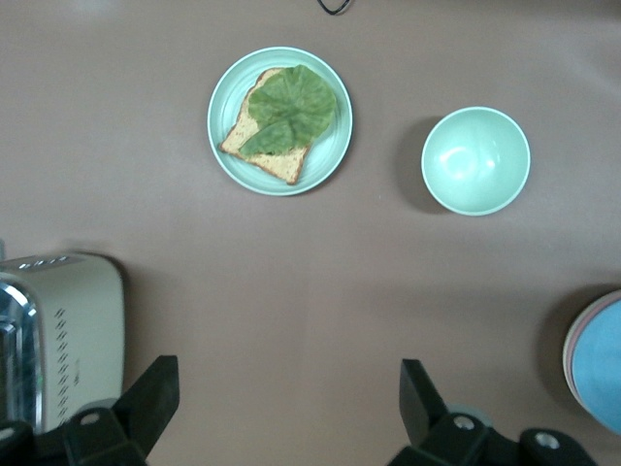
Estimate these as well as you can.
(1) State whether the blue plate seen at <328, 149> appears left or right of the gripper.
Solution: right
(2) How far must you still advance to be level with the blue plate seen at <328, 149>?
Solution: 375 millimetres
